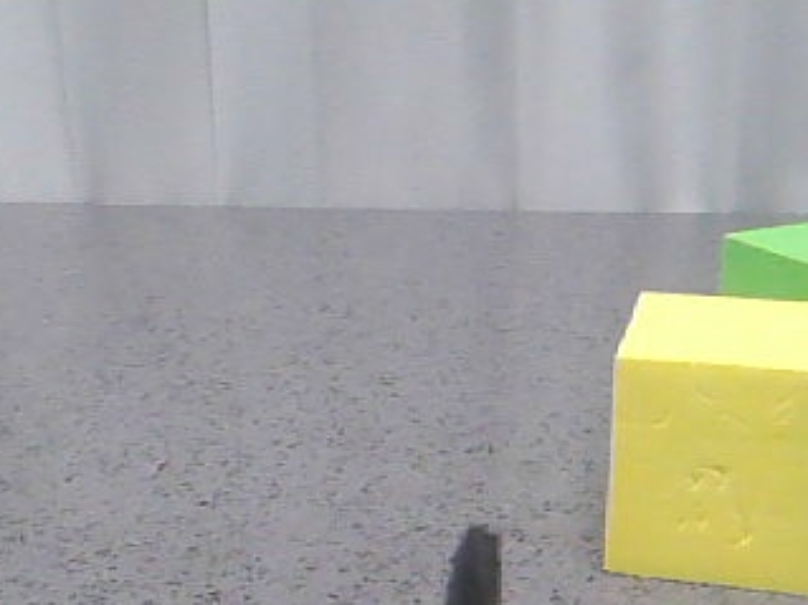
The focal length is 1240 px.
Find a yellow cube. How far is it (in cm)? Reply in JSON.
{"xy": [738, 391], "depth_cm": 30.5}
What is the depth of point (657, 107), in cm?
72.8
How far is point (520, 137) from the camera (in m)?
0.74
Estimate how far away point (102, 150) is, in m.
0.77
